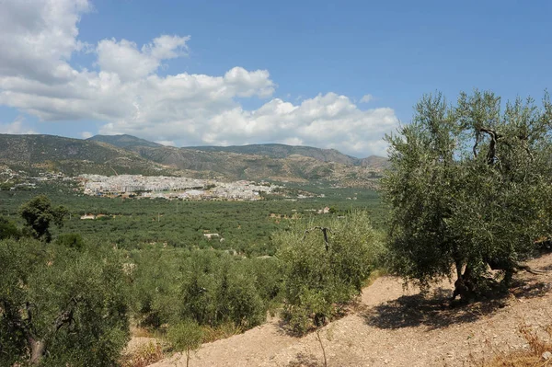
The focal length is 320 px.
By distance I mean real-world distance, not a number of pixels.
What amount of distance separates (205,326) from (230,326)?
1482 mm

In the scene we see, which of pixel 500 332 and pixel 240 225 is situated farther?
pixel 240 225

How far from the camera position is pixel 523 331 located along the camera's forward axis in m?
7.46

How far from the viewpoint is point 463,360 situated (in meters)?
8.30

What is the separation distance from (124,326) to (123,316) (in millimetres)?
480

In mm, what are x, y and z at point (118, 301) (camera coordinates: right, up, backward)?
(-8337, -6222, -16906)

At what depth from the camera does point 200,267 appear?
21906 mm

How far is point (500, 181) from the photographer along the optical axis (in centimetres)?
1088

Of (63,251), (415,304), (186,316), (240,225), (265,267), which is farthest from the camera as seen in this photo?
(240,225)

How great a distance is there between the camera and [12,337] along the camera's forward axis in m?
13.8

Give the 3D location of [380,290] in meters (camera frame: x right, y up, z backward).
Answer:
(6.65, -6.80, -20.38)

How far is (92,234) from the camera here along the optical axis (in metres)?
60.2

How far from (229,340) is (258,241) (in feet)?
135

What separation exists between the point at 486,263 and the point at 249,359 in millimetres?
9588

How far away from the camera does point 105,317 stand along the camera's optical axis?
54.1ft

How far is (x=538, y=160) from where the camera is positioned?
10945mm

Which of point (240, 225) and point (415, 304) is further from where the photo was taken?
point (240, 225)

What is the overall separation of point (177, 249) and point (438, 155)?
1747 inches

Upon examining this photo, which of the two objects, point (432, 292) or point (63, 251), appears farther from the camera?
point (63, 251)

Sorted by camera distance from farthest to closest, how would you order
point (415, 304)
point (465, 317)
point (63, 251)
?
point (63, 251) > point (415, 304) > point (465, 317)

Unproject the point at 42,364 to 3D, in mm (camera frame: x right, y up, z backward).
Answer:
(-9345, -7262, -12820)

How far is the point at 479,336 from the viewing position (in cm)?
945

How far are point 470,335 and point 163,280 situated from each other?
1000 inches
